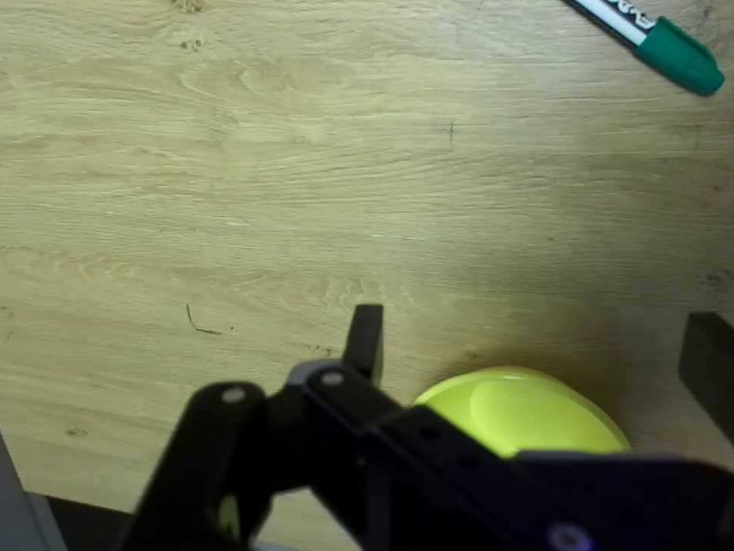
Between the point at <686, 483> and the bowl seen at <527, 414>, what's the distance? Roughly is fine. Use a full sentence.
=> The vector from the point at <686, 483> to the bowl seen at <527, 414> has a length of 37 cm.
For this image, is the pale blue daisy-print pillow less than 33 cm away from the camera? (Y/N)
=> I can't see the pale blue daisy-print pillow here.
